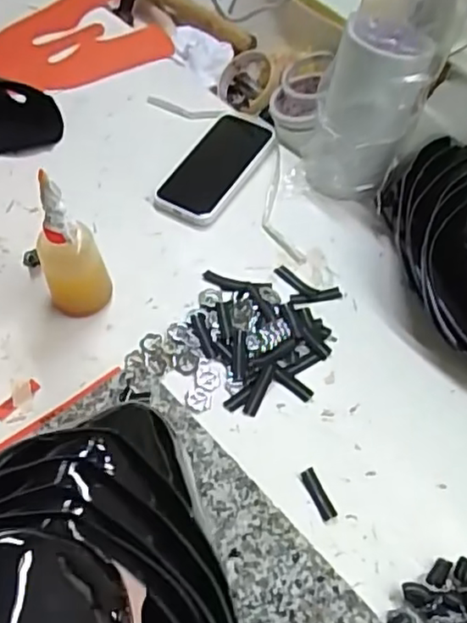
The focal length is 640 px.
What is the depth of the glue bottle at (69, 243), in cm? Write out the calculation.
Opposite edges: (40, 169), (90, 316)
Actual size: about 15.4 cm
Apparent size = sqrt((90 - 40)^2 + (316 - 169)^2) = 155 px
Depth = focal length * actual size / apparent size = 640 * 15.4 / 155 = 63.6 cm
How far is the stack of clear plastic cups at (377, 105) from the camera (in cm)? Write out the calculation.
Opposite edges: (406, 21), (337, 199)
Actual size: about 20.8 cm
Apparent size = sqrt((406 - 337)^2 + (199 - 21)^2) = 191 px
Depth = focal length * actual size / apparent size = 640 * 20.8 / 191 = 69.7 cm
